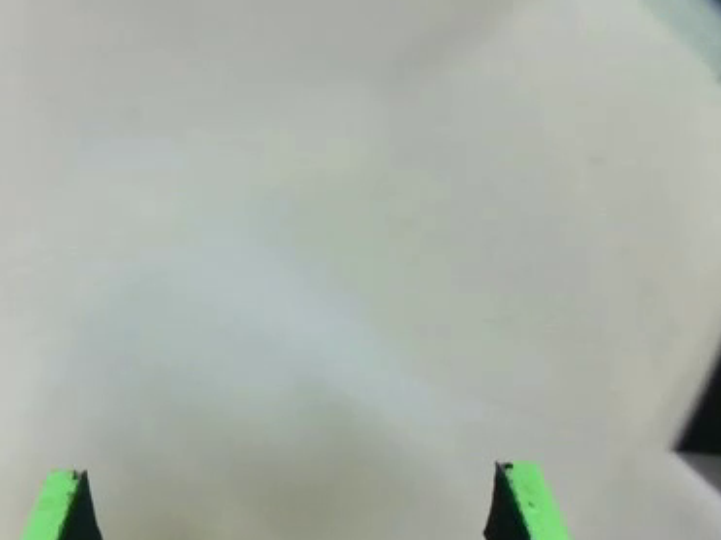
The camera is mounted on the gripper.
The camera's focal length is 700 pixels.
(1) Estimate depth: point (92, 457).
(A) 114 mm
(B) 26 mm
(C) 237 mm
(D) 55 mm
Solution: C
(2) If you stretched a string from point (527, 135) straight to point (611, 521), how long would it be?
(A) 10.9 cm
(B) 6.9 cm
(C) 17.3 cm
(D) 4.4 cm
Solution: C
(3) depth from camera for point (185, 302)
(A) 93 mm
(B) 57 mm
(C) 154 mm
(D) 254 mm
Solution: D
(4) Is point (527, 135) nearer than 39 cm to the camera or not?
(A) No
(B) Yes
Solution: B
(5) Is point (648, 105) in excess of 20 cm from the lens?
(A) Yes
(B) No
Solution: A
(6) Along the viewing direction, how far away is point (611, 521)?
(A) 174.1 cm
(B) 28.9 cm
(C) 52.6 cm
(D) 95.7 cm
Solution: B
